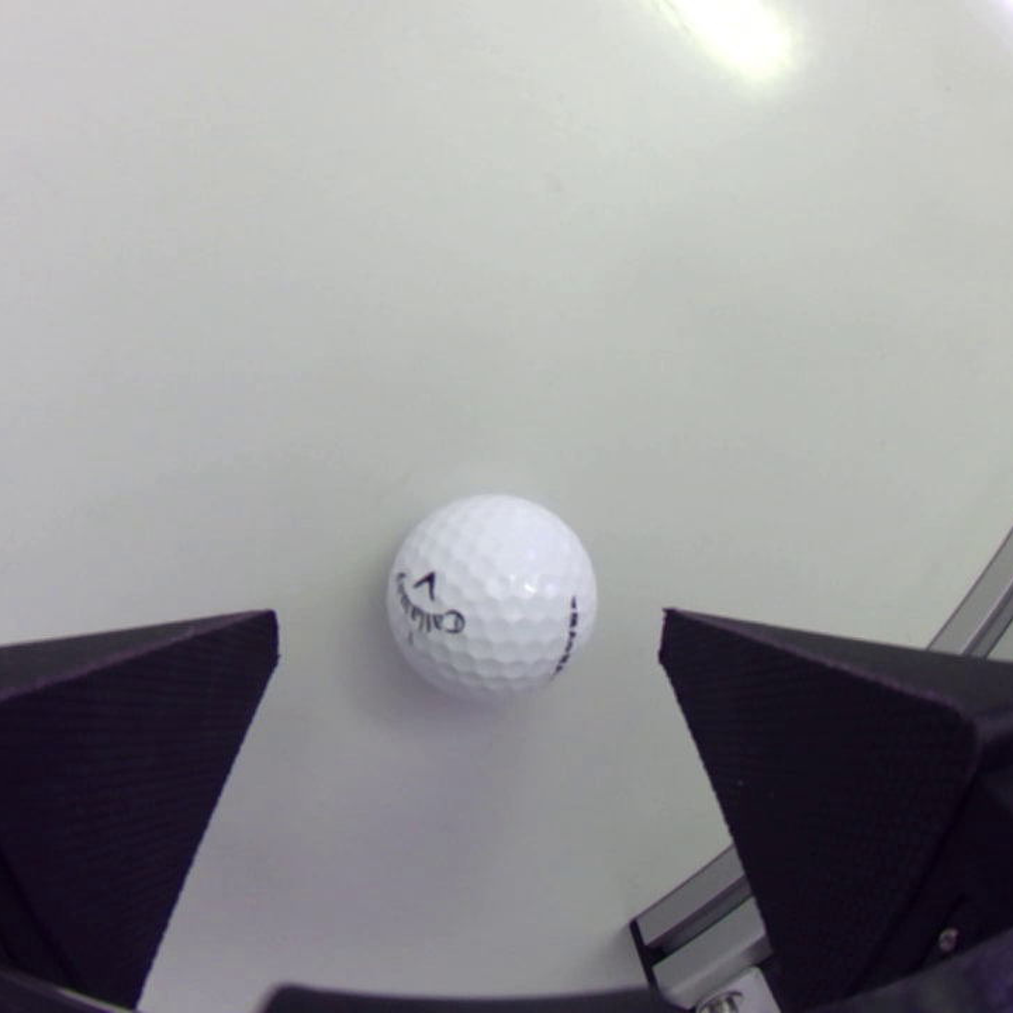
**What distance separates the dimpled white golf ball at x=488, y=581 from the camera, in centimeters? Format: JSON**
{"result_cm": 11.2}

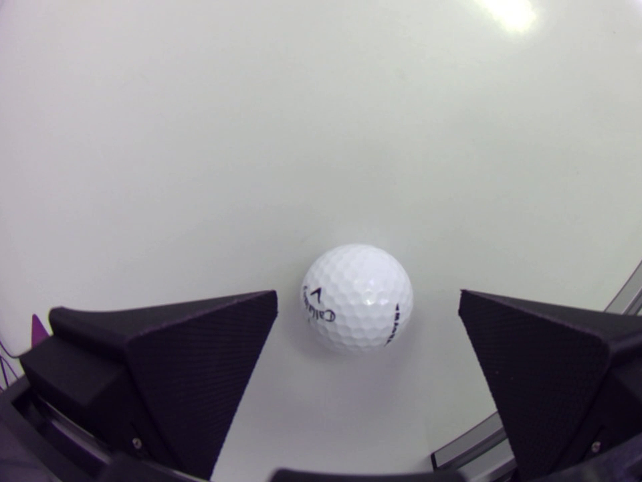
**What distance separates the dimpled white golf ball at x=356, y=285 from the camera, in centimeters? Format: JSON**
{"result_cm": 9.7}

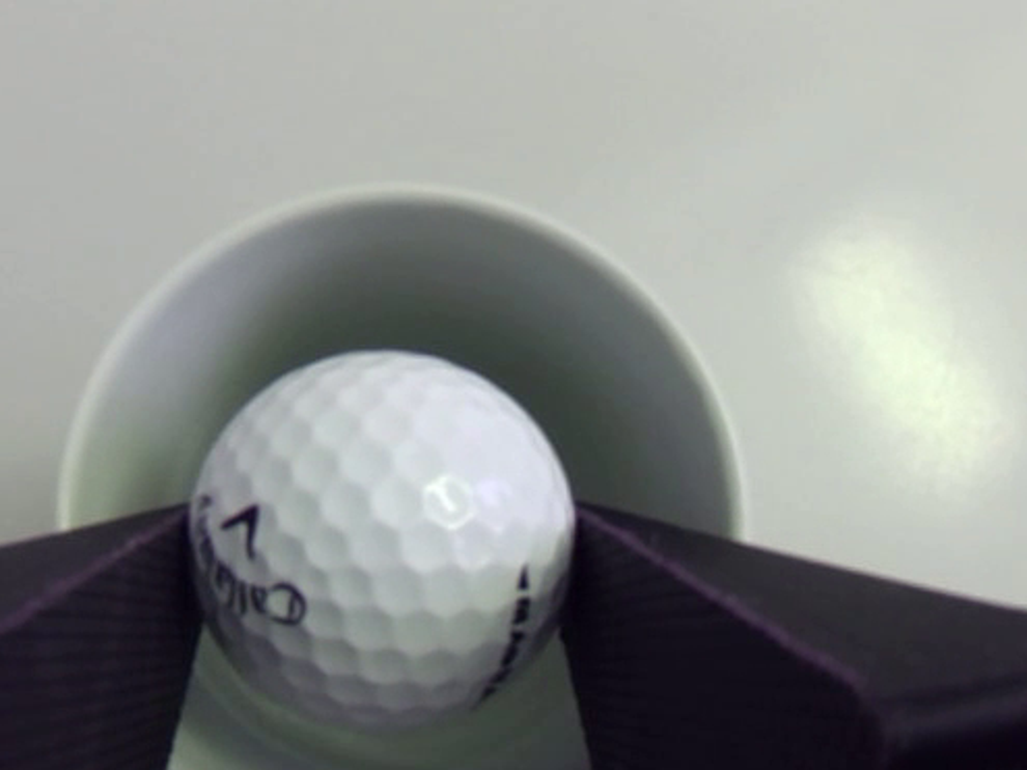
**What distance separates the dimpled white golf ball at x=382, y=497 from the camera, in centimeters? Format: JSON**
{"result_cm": 10.9}

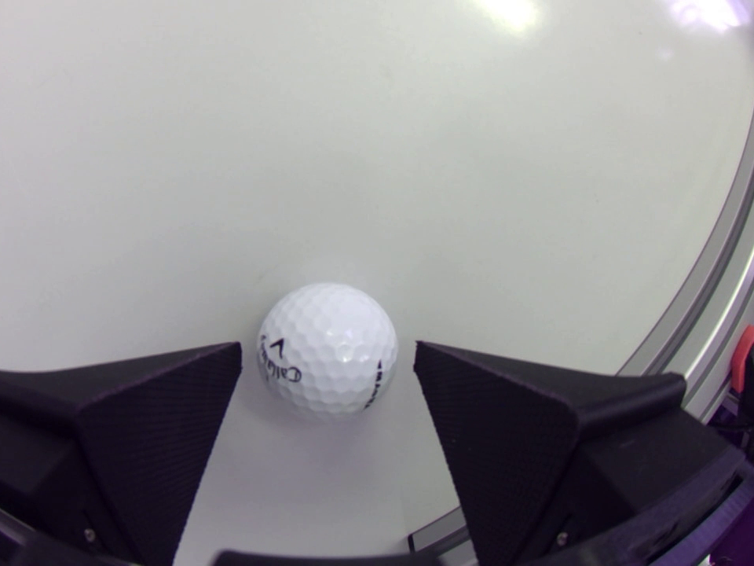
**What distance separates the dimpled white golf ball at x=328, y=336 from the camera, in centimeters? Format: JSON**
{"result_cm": 8.9}

